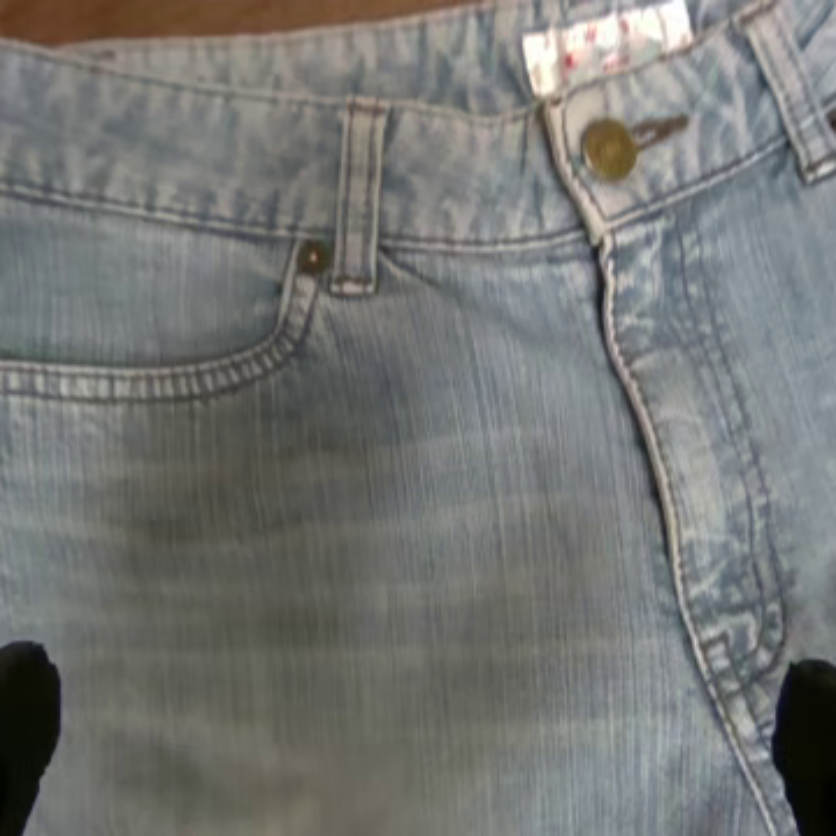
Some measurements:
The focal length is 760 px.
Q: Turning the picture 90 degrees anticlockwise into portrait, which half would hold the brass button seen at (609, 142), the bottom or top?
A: Top.
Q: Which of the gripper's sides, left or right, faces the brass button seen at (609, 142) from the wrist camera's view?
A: Right.
